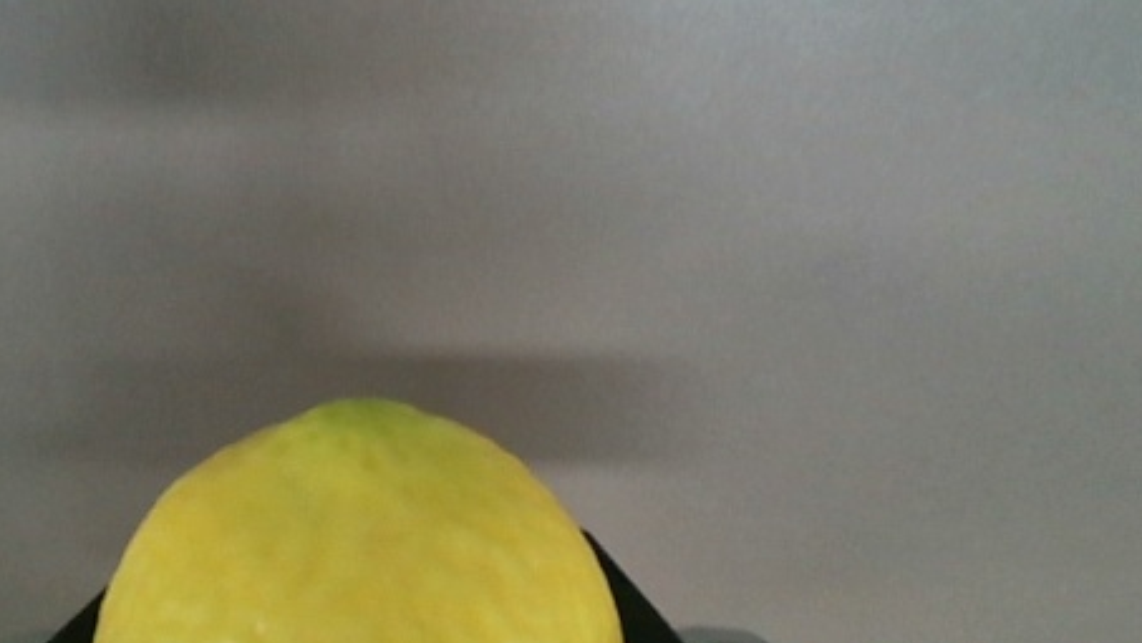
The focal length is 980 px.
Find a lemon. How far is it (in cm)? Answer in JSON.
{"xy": [356, 611], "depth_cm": 9.4}
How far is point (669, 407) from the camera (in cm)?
21.1
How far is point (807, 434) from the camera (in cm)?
21.1
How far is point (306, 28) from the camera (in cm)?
19.7
